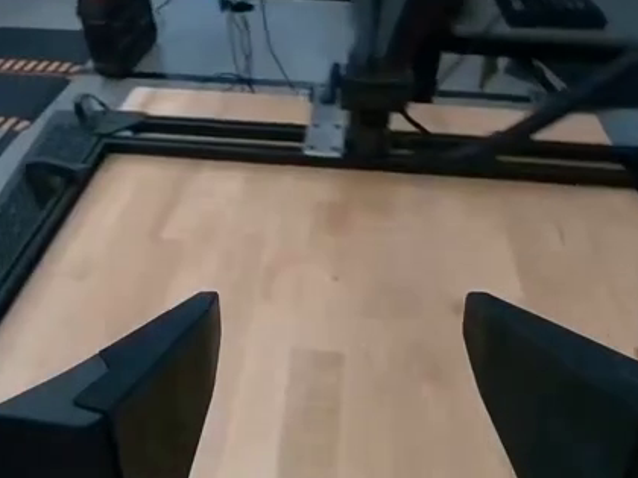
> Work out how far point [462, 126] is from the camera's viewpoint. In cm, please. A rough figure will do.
About 75 centimeters.
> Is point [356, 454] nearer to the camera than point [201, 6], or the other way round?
Point [356, 454].
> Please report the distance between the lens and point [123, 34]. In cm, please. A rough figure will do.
About 236 centimeters.
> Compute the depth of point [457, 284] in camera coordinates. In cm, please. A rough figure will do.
About 54 centimeters.
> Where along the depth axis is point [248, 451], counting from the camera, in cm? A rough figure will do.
About 41 centimeters.
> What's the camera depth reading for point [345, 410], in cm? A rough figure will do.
About 43 centimeters.
